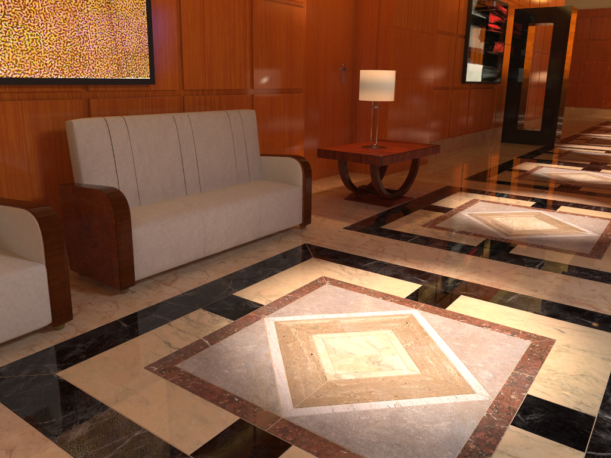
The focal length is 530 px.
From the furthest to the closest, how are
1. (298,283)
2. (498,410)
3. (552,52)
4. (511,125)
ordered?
(511,125)
(552,52)
(298,283)
(498,410)

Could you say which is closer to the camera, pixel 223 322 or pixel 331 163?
pixel 223 322

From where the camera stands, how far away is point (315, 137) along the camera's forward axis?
20.4 feet

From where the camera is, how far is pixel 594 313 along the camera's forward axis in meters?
2.82

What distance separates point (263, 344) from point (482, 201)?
363cm

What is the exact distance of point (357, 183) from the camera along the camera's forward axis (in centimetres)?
618

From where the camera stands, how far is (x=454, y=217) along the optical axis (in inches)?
186

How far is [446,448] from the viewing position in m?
1.77

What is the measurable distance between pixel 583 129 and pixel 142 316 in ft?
45.6

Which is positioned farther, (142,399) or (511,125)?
(511,125)

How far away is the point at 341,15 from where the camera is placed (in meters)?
6.25

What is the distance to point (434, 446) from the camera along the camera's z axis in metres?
1.78

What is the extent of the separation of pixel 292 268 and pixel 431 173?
3.96m

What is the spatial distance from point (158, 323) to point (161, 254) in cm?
57

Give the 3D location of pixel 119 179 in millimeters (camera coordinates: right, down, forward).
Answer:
(-1153, -174, 3269)

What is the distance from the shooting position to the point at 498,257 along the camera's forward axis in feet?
12.1

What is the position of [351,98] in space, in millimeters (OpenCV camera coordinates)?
(588, -1396, 6718)

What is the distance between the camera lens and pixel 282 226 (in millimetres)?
4002

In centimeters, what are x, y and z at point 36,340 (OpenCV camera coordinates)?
(-124, 61, 244)

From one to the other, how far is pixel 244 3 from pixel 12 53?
2.03m

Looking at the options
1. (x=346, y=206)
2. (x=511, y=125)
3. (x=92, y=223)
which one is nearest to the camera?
(x=92, y=223)

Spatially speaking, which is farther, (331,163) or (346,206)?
(331,163)

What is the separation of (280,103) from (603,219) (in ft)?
10.3
